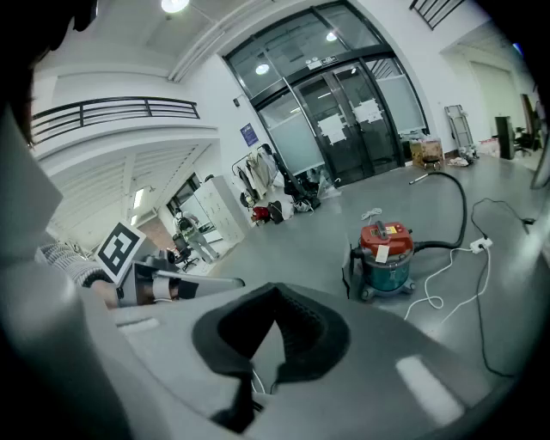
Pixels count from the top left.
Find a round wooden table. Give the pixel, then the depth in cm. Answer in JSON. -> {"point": null, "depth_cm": null}
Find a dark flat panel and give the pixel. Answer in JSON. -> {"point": [349, 271]}
